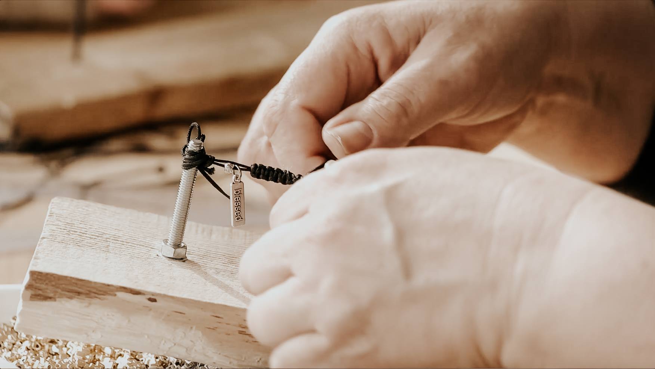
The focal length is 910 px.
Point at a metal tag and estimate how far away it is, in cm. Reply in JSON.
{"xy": [238, 203], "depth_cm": 33.7}
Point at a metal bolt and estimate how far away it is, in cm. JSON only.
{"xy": [181, 210], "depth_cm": 33.4}
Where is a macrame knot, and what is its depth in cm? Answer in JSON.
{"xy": [273, 174], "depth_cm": 33.7}
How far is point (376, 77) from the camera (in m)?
0.385
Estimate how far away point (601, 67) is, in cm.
41.2
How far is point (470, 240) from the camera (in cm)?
26.1
